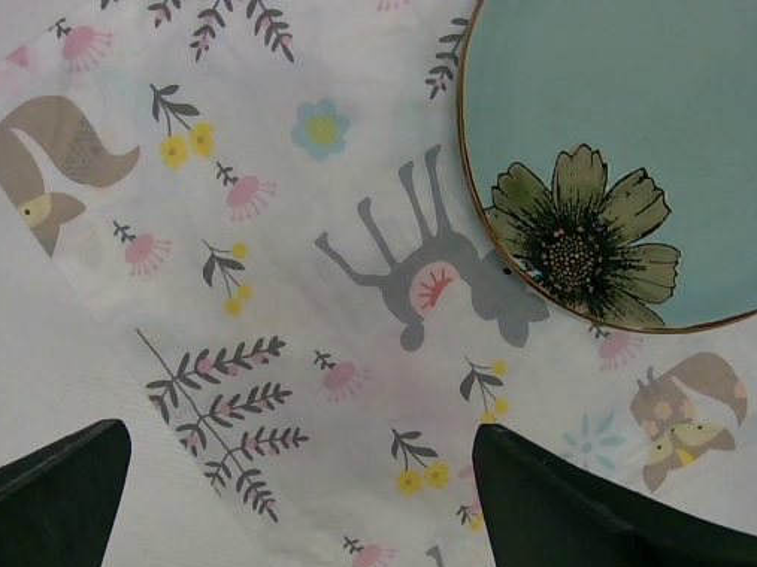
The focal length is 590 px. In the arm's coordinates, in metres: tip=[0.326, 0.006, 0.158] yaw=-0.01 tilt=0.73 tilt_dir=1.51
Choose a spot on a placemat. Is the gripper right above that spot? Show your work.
Placemat: at (297, 300)
Spot straight below the gripper: (301, 357)
Offset right in the image ~ -0.001 m
Offset up in the image ~ 0.027 m
Image right, in the arm's axes = (cos(yaw), sin(yaw)) = (cos(-0.01), sin(-0.01)) = (1.000, -0.010)
Image up, in the arm's axes = (-sin(yaw), cos(yaw)) = (0.010, 1.000)
Move = offset right * image right + offset up * image up = -0.001 * (1.000, -0.010) + 0.027 * (0.010, 1.000) = (-0.001, 0.027) m
Goal = tip + move = (0.326, 0.006) + (-0.001, 0.027) = (0.325, 0.033) m
Length of the move = sqrt((-0.001)**2 + 0.027**2) = 0.027 m
Lined up (within 0.02 m)? 0.027 >= 0.02, so no
